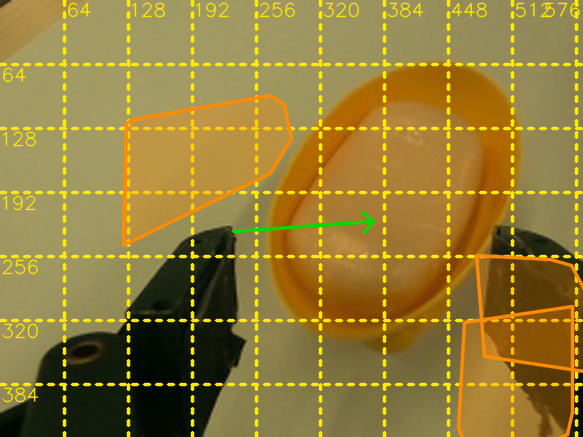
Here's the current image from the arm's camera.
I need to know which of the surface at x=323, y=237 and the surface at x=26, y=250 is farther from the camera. The surface at x=26, y=250.
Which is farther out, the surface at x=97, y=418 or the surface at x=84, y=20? The surface at x=84, y=20.
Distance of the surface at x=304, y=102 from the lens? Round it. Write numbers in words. Twenty-eight centimetres.
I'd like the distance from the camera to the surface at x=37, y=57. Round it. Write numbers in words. Thirty-three centimetres.
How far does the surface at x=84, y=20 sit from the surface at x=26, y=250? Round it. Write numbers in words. Nineteen centimetres.
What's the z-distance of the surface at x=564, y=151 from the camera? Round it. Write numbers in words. Twenty-four centimetres.
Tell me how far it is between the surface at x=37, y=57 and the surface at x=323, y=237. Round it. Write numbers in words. Twenty-six centimetres.
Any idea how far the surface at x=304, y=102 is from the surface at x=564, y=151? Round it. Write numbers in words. Fifteen centimetres.
